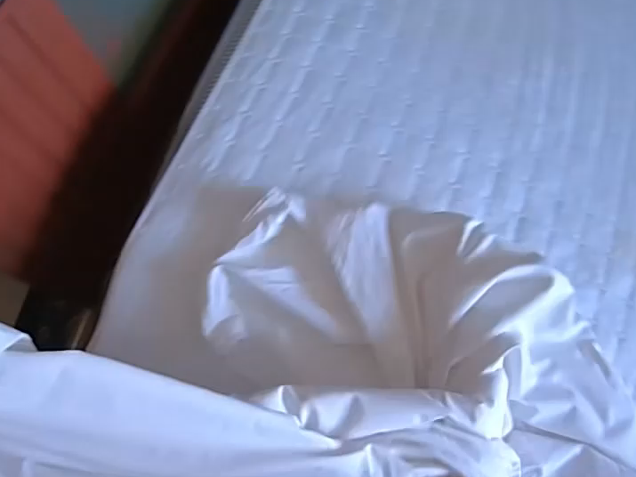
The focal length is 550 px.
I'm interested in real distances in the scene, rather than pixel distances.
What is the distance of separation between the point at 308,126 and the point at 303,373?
16.86 inches

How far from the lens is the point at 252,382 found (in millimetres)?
777

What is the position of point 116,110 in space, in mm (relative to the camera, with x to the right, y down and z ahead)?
(-457, -316, 1204)

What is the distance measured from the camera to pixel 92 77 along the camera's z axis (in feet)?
3.196

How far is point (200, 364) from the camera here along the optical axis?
0.775m

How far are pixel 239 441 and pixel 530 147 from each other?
73.6 centimetres

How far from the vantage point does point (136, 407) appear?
0.489m

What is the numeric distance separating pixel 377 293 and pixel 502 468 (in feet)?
1.022

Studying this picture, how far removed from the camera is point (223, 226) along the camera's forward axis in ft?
2.956

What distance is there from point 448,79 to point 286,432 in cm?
72.3

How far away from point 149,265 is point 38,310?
621mm

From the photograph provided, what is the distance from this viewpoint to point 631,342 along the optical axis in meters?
0.851

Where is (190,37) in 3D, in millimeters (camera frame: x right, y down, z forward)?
(-316, -547, 1367)

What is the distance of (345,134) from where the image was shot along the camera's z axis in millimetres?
949

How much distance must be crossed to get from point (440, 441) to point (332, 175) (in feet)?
1.543

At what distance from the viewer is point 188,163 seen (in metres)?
0.936

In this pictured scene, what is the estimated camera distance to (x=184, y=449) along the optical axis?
1.634 feet

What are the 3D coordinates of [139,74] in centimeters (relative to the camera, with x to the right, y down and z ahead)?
(-42.4, -42.1, 127.2)
